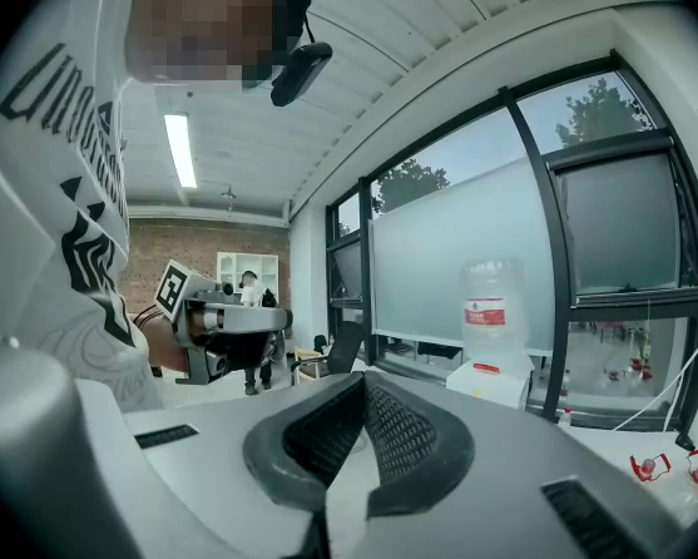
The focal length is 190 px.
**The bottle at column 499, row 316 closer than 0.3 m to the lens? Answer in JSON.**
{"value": false}

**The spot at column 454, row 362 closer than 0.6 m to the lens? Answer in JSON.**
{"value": false}

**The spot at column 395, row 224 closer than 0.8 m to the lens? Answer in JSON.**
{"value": false}

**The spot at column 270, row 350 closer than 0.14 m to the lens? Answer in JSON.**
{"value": false}

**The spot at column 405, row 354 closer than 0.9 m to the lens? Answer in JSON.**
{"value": false}

